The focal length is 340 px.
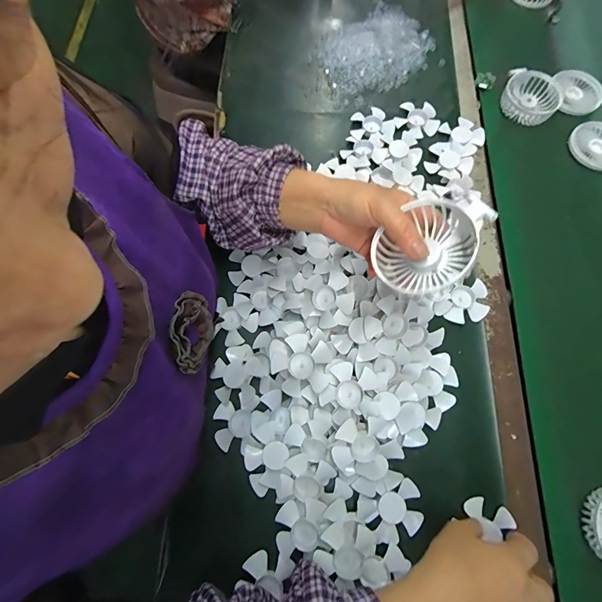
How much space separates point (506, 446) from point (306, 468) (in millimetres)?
248

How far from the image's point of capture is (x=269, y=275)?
47.6 cm

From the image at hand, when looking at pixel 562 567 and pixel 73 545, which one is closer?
pixel 73 545

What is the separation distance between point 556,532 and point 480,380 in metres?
0.187

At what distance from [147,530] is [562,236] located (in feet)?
2.325

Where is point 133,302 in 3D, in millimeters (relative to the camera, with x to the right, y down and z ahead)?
(-119, 1, 242)

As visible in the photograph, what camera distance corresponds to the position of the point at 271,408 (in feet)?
1.347

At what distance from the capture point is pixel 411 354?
0.418 meters

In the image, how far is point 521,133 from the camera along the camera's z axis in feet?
1.911

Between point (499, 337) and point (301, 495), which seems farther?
point (499, 337)

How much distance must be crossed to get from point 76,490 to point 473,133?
666mm

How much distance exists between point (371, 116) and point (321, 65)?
150 millimetres

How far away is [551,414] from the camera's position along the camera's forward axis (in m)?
0.462

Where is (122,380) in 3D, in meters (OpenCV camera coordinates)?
(-0.121, 0.054, 0.230)

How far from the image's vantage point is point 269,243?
1.234ft

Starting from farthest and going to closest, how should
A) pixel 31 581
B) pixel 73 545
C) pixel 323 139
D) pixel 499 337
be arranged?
pixel 323 139 → pixel 499 337 → pixel 73 545 → pixel 31 581

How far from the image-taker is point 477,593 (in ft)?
0.910

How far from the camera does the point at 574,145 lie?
0.557 m

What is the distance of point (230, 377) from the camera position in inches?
16.89

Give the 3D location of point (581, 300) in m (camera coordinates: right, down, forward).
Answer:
(0.422, -0.001, 0.510)

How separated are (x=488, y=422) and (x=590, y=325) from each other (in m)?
0.238

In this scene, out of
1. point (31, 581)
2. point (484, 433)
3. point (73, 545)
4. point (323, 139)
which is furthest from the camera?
point (323, 139)

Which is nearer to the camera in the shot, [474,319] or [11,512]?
[11,512]
